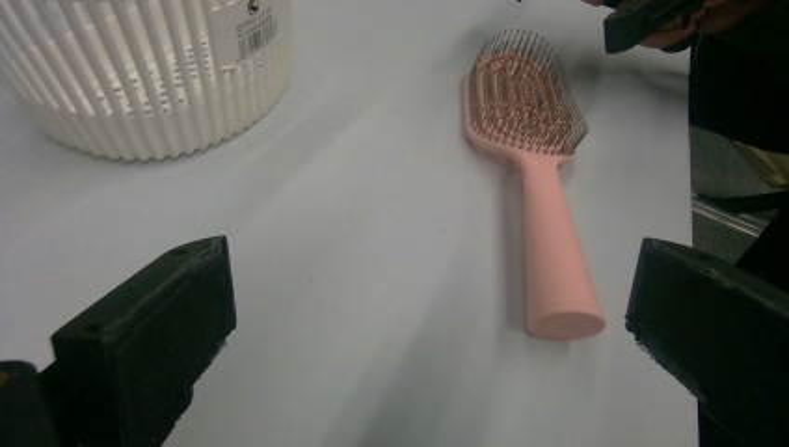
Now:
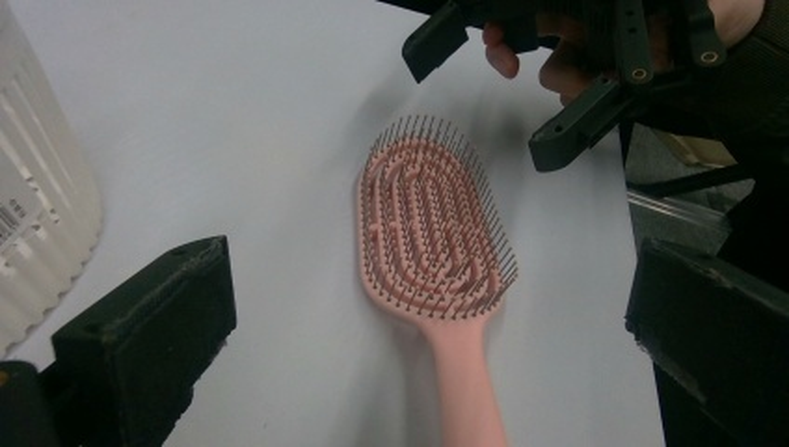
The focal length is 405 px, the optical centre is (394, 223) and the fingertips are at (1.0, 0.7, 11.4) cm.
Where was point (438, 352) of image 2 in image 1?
[524, 171]
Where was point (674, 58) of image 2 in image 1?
out of view
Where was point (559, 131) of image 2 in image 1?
[628, 12]
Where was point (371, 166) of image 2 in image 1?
[477, 66]
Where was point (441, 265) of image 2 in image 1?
[529, 129]
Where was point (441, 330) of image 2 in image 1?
[528, 156]
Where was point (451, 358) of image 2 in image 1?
[534, 176]
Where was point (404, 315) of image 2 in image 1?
[500, 148]
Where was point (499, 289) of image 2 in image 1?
[572, 148]
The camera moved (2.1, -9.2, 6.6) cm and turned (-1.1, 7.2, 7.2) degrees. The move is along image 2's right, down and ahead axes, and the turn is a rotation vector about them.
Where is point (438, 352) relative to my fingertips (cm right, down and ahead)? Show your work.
Match in image 1: (524, 171)
Lens distortion: small
Corrected for the turn = (524, 171) rotated by (1.1, -7.2, -7.2) degrees = (462, 152)
Shift in y = 152 - 352 = -200 px
Pixels from centre = 152 - 223 = -71 px
Depth = (focal length * move down - pixels from centre * move ahead) / shift = (405 * (-9.2) - (-71) * 6.6) / (-200) = (-3726 - (-468.6)) / (-200) = -3257.4 / (-200) = 16.3 cm
Right of the camera = (x - centre x) * depth / focal length = (438 - 394) * 16.3 / 405 = 1.8 cm
Down from the camera = (y - centre y) * depth / focal length = (352 - 223) * 16.3 / 405 = 5.2 cm
Offset = (right, down, depth) - fingertips = (1.8, 5.2, 16.3) - (1.0, 0.7, 11.4) = (0.8, 4.5, 4.9) cm
Between the fingers? no
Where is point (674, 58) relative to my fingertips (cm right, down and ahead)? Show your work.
Match in image 1: out of view, so can't triangulate
Depth by eye ≈ 16.4 cm
Right of the camera ≈ 11.5 cm
Down from the camera ≈ -6.8 cm
Offset = (right, down, depth) - fingertips = (11.5, -6.8, 16.4) - (1.0, 0.7, 11.4) = (10.5, -7.5, 5.0) cm
Between the fingers? no
